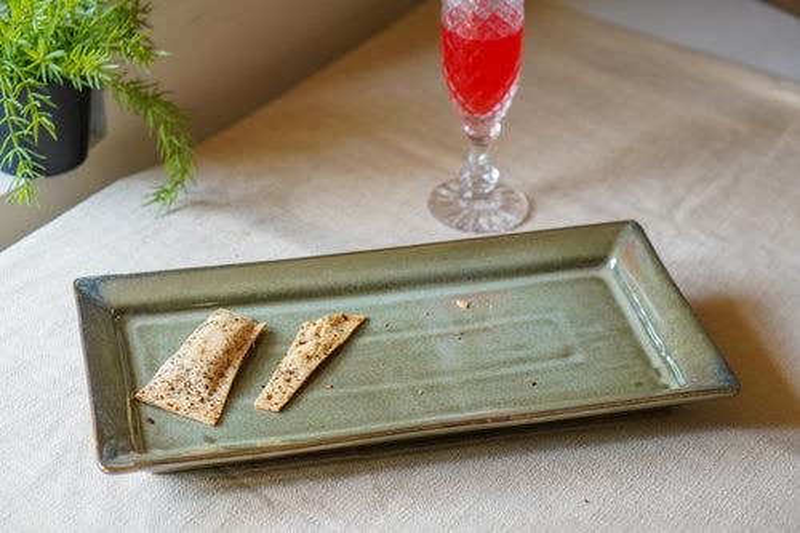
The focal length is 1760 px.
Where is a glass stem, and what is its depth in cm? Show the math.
Position in the image: (479, 164)
Endpoints: (474, 199), (484, 128)
Size in the image = √((484 - 474)² + (199 - 128)²) = 72 px
Physical size ≈ 4.5 cm
Distance = focal length × physical size / size in the image = 1760 × 4.5 / 72 = 110.0 cm
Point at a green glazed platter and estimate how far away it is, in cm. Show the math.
Position in the image: (407, 343)
Endpoints: (90, 372), (695, 319)
Size in the image = √((695 - 90)² + (372 - 319)²) = 607 px
Physical size ≈ 33.0 cm
Distance = focal length × physical size / size in the image = 1760 × 33.0 / 607 = 95.7 cm
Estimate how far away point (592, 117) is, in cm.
118.4
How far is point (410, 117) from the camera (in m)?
1.180
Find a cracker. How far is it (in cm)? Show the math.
Position in the image: (204, 368)
Endpoints: (167, 410), (247, 317)
Size in the image = √((247 - 167)² + (410 - 317)²) = 123 px
Physical size ≈ 6.4 cm
Distance = focal length × physical size / size in the image = 1760 × 6.4 / 123 = 91.6 cm
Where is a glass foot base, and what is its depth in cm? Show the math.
Position in the image: (479, 210)
Endpoints: (428, 204), (528, 212)
Size in the image = √((528 - 428)² + (212 - 204)²) = 100 px
Physical size ≈ 6.3 cm
Distance = focal length × physical size / size in the image = 1760 × 6.3 / 100 = 110.9 cm
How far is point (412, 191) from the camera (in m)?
1.110
